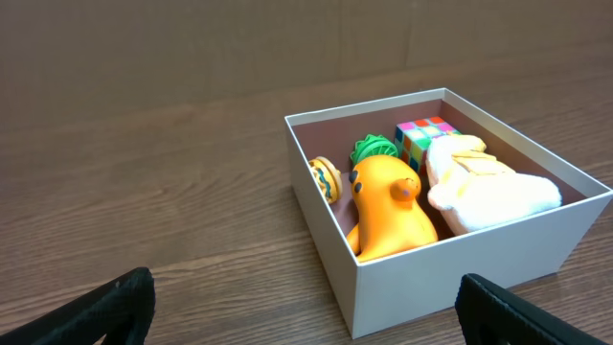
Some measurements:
Query: How close are the fingertips to the green toy near (375, 145), distance-wise? Report lengths in centimetres. Leave out the unit.
Result: 26.5
Query: In the photo, does the colourful cube appear to the left of the hand? Answer yes or no.
Result: No
Query: In 3D, how far are the fingertips from the orange toy near (393, 230)? Report lengths in centimetres. Leave out the unit.
Result: 15.2
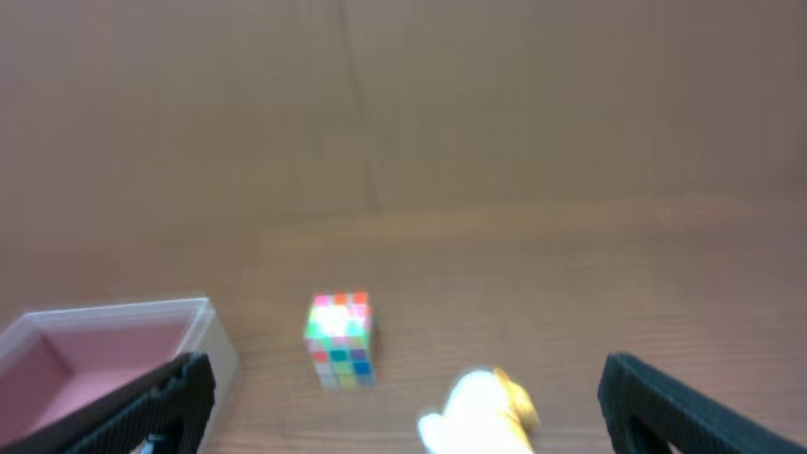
Query: How close are the fingertips to the multicoloured puzzle cube, distance-wise? Report lengths in centimetres. Leave out the unit.
Result: 30.5
